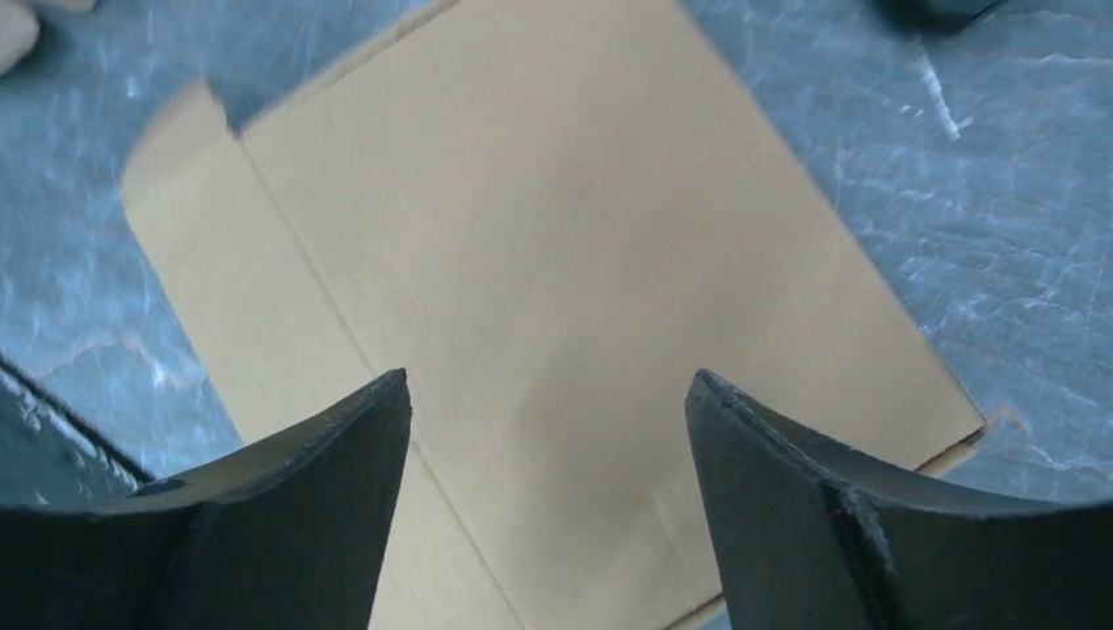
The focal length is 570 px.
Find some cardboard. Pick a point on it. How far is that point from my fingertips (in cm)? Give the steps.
Where the fingertips would meet: pixel (547, 380), depth ≈ 15.0 cm
Cardboard: pixel (520, 215), depth ≈ 22.3 cm
Ahead = object depth − fingertip depth = 22.3 − 15.0 = 7.3 cm
Right of the fingertips ≈ -1.1 cm
Down from the fingertips ≈ -5.6 cm
Total distance = √(ahead² + right² + down²) = √(7.3² + (-1.1)² + (-5.6)²) = 9.3 cm
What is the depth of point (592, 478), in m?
0.211
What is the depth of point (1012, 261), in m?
0.264
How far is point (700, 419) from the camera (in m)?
0.136
